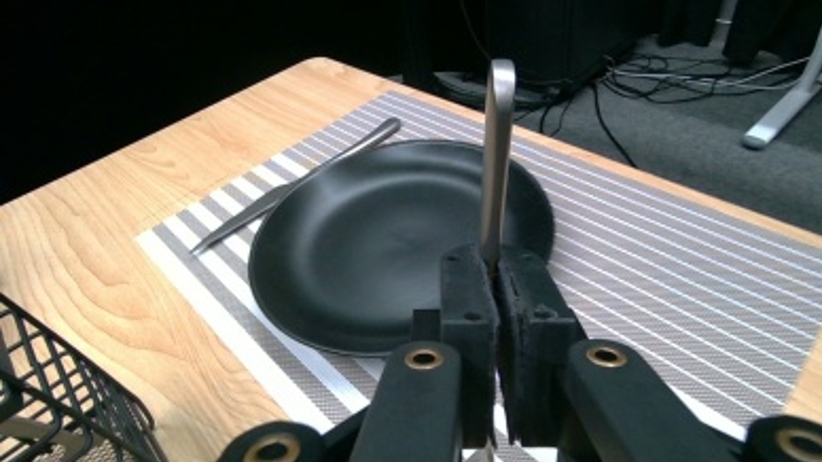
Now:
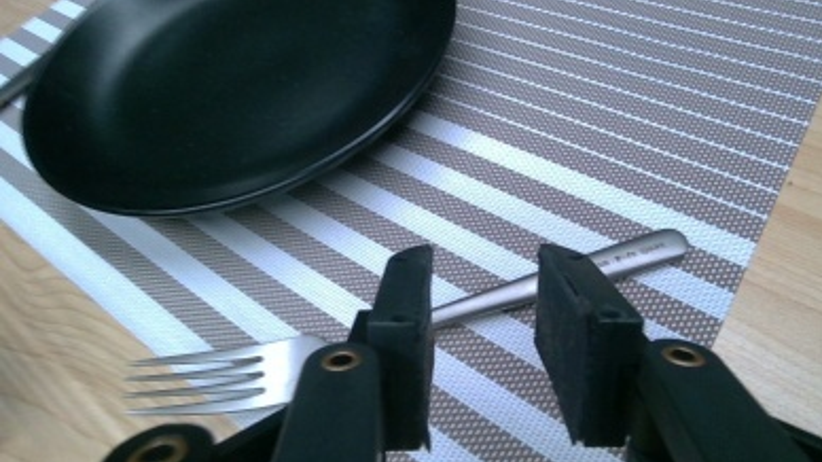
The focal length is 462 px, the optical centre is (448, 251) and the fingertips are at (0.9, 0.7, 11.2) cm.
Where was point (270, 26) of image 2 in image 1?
[415, 215]
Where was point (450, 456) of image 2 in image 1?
out of view
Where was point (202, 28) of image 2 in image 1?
[368, 209]
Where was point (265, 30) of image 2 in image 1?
[412, 218]
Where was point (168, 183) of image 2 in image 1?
[341, 327]
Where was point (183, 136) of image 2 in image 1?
[350, 290]
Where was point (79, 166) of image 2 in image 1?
[280, 300]
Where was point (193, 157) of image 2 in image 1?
[357, 308]
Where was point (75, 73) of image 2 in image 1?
[282, 230]
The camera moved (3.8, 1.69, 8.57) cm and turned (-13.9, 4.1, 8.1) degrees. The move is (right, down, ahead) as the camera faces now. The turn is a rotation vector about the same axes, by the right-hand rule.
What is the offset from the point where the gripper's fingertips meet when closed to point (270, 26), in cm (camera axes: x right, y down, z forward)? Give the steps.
Same point in image 1: (415, 215)
Lens distortion: small
Without the rotation = (415, 215) rotated by (13.9, -4.1, -8.1) degrees = (366, 105)
Parallax in x = 366 - 270 = 96 px
Pixels from centre = 366 - 448 = -82 px
Depth = (focal length × move right - pixels from centre × move ahead) / parallax = (462 × 3.8 - (-82) × 8.57) / 96 = (1755.6 - (-702.74)) / 96 = 2458.34 / 96 = 25.6 cm
Right of the camera ≈ -10.0 cm
Down from the camera ≈ -12.6 cm
Offset = (right, down, depth) - fingertips = (-10.0, -12.6, 25.6) - (0.9, 0.7, 11.2) = (-10.9, -13.3, 14.4) cm
Is that point where the fingertips would close? no
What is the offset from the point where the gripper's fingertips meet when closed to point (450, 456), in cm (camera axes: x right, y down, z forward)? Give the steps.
Same point in image 1: out of view, so can't triangulate
Estimated depth ≈ 14.3 cm
Right of the camera = (x - centre x) × depth / focal length = (450 - 448) × 14.3 / 462 = 0.1 cm
Down from the camera = (y - centre y) × depth / focal length = (456 - 251) × 14.3 / 462 = 6.3 cm
Offset = (right, down, depth) - fingertips = (0.1, 6.3, 14.3) - (0.9, 0.7, 11.2) = (-0.8, 5.6, 3.1) cm
Is that point where the fingertips would close? no
